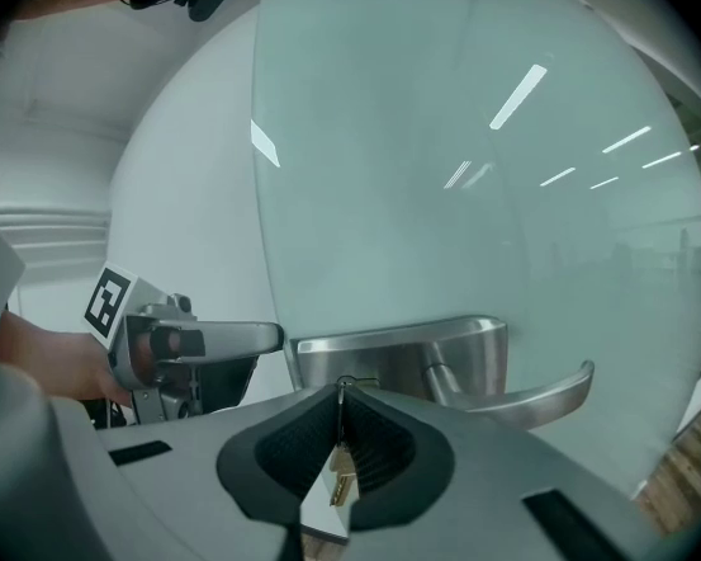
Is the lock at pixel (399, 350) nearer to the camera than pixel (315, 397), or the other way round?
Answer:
Pixel (315, 397), I think.
